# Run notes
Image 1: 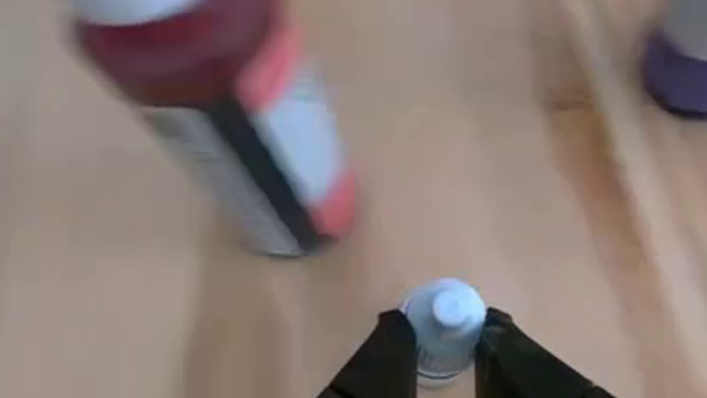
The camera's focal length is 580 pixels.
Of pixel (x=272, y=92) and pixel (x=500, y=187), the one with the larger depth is pixel (x=500, y=187).
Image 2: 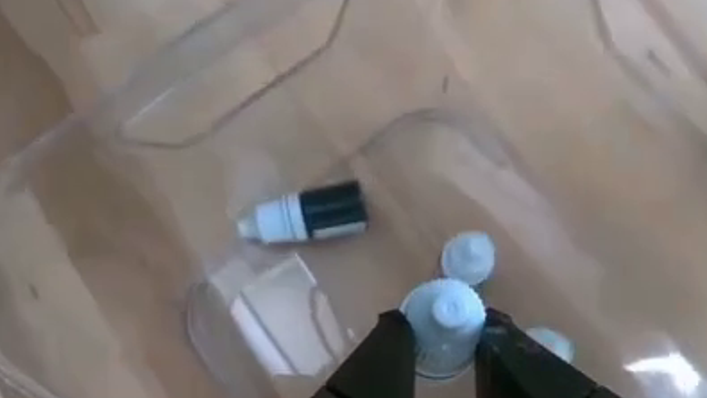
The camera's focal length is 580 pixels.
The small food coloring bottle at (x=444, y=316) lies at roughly 96 mm from the camera.
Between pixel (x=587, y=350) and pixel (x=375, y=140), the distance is 122 mm.
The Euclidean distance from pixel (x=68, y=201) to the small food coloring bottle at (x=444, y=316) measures 199 mm.
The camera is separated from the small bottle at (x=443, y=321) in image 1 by 94 mm.
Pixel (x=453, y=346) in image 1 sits 96 mm from the camera.
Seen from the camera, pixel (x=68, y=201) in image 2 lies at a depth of 245 mm.
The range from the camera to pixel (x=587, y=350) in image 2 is 220 mm.
